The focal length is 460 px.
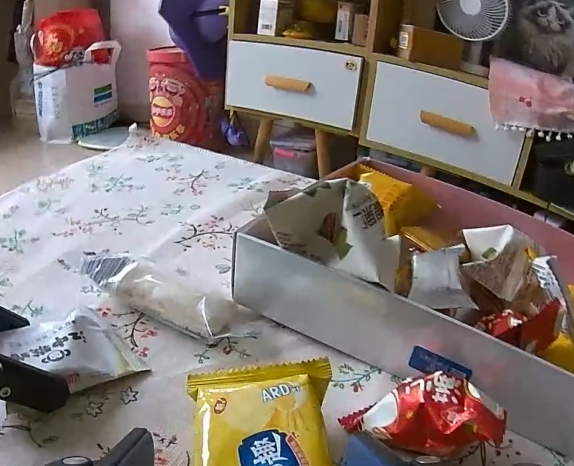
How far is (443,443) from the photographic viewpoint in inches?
6.18

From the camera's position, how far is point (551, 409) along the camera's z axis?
17.9 cm

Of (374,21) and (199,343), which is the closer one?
(199,343)

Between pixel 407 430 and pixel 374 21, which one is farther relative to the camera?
pixel 374 21

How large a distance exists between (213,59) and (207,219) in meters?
1.012

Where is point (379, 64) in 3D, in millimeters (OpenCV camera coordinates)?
(208, -387, 987)

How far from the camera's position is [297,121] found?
3.747ft

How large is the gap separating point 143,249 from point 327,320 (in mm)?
152

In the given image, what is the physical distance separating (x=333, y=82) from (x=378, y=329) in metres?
0.932

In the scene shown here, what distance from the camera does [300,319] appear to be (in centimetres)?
24.2

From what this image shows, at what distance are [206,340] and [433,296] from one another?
119 mm

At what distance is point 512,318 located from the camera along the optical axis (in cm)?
20.3

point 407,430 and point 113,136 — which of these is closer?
point 407,430

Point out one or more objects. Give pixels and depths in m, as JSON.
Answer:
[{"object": "red packet", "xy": [428, 411], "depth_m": 0.164}, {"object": "yellow snack packet", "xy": [267, 460], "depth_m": 0.127}]

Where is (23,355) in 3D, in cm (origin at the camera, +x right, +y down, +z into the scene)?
(-12.4, 5.3, 18.7)

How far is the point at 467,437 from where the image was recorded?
0.153 meters

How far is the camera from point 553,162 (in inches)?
34.34

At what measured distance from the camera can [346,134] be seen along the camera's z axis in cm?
110.0
